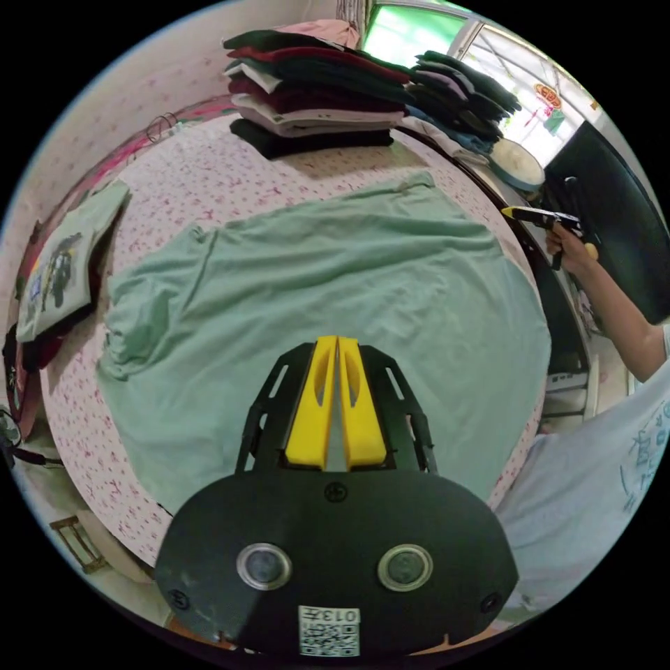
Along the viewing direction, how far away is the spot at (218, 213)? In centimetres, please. Approximately 23.6 centimetres
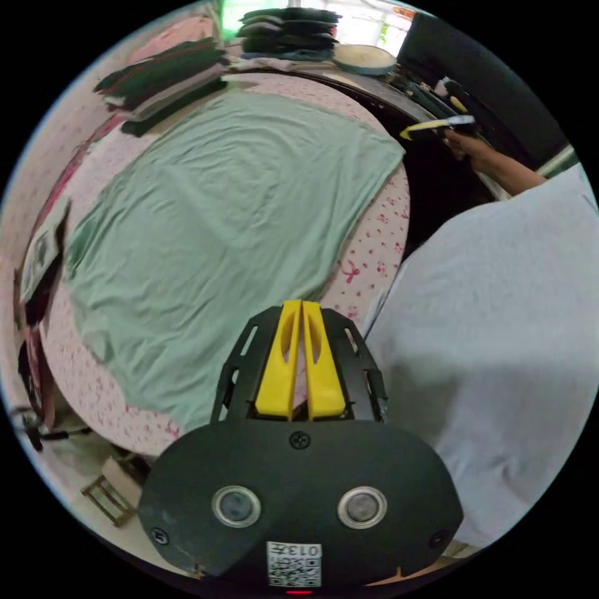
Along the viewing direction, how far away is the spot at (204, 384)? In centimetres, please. Approximately 19.7 centimetres
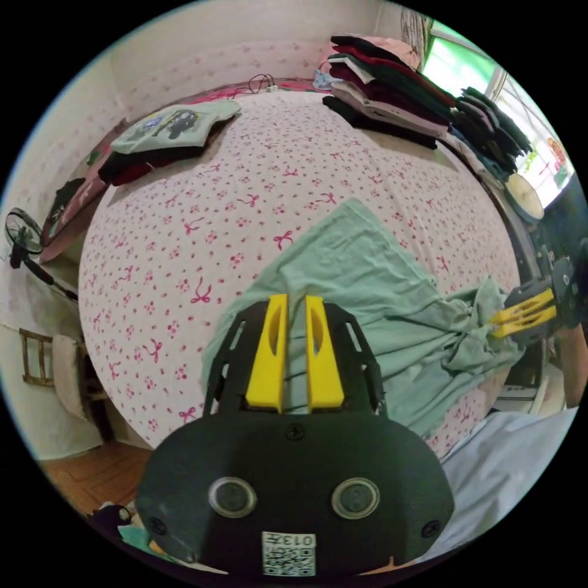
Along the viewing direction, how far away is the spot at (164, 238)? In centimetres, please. Approximately 20.6 centimetres
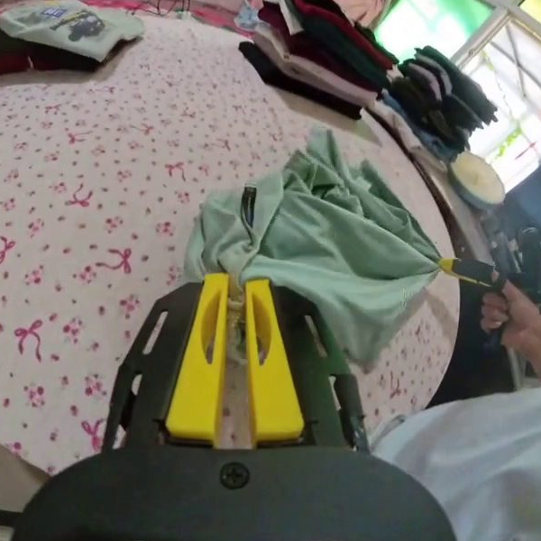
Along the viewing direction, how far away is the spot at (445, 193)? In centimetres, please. Approximately 86.0 centimetres
